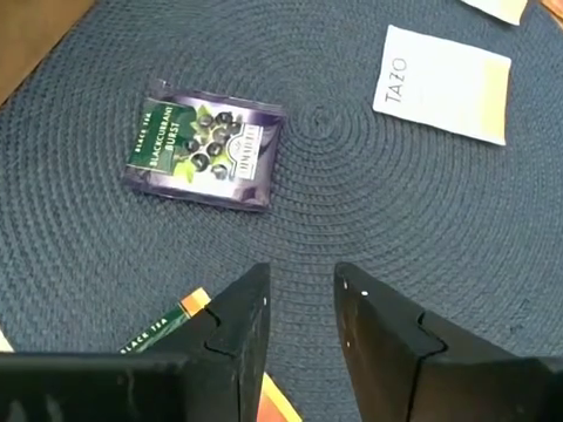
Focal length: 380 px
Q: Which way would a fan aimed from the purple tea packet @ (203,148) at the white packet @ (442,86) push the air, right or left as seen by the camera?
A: right
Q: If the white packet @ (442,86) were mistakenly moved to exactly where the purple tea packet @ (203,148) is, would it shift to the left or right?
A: left
